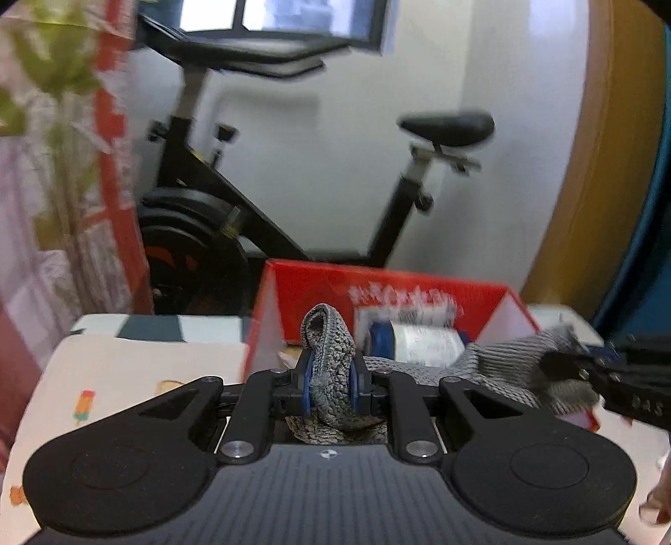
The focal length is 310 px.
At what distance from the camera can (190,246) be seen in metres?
0.738

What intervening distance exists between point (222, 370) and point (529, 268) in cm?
67.9

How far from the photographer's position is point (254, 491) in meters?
0.047

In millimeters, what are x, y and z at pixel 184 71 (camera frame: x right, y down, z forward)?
(-326, -472, 525)

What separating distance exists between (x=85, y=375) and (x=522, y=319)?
0.556 m

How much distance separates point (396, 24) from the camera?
0.738m

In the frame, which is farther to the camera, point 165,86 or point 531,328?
point 165,86

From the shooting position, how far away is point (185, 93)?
557mm

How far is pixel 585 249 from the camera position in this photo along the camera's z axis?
0.530 m

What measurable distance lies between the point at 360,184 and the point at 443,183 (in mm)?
308

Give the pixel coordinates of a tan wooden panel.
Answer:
(595, 167)

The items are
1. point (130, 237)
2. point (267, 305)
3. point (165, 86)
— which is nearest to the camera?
point (267, 305)

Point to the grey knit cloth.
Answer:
(331, 369)

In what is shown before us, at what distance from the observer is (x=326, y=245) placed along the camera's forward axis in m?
1.135

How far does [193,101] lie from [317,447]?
747 mm

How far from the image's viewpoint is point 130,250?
1.810 ft

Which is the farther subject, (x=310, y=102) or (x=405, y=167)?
(x=405, y=167)

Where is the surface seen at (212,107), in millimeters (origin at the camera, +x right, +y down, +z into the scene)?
(-372, -555, 822)

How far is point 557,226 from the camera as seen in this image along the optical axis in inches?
21.00
